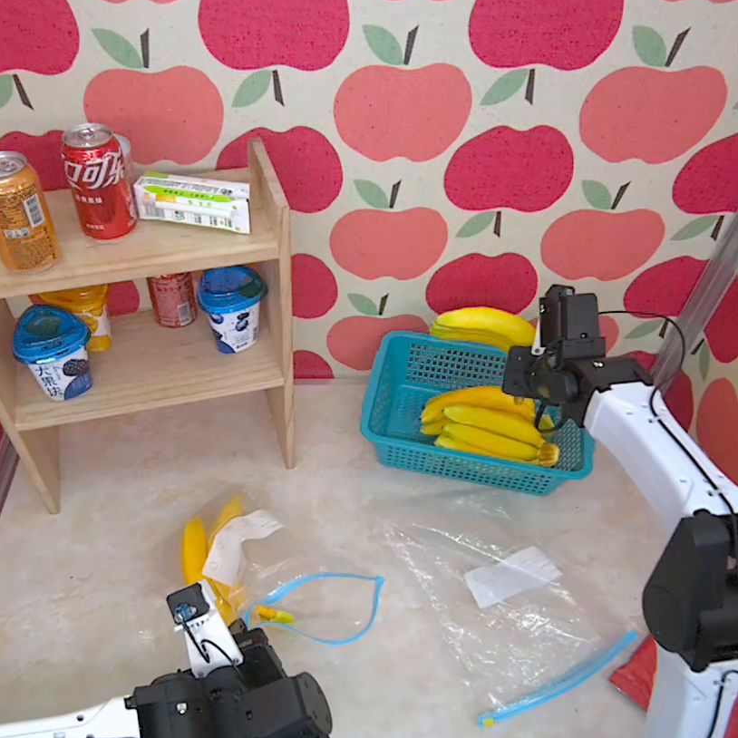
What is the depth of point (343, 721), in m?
0.856
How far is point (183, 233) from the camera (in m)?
0.798
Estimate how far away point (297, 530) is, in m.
1.042
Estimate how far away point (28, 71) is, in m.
0.857
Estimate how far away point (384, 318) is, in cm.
116.6
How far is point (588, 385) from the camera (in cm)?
67.4
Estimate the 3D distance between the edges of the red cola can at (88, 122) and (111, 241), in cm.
12.7
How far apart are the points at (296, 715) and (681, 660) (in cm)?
33.3
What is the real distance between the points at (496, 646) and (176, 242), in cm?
66.0
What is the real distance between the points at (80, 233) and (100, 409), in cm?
24.2
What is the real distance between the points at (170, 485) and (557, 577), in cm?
60.4
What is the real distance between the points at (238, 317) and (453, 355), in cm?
42.8
